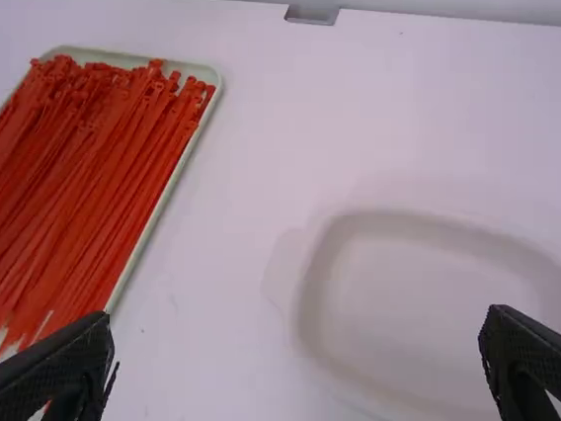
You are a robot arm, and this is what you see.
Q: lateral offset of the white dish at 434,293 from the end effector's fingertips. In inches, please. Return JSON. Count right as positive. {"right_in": 4.2}
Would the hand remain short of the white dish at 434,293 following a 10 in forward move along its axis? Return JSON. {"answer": false}
